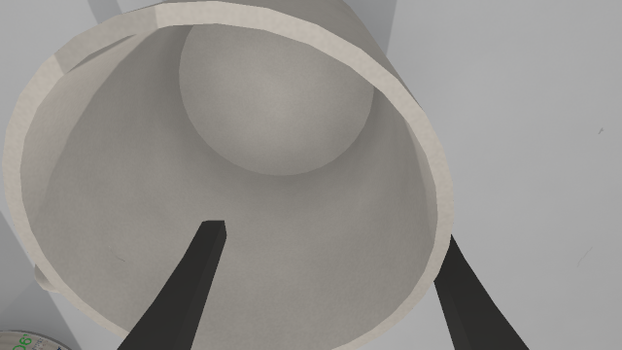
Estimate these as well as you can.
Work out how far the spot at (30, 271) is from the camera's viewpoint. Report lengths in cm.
~21.3 cm
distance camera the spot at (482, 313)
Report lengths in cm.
~7.6 cm
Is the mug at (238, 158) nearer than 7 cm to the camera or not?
nope
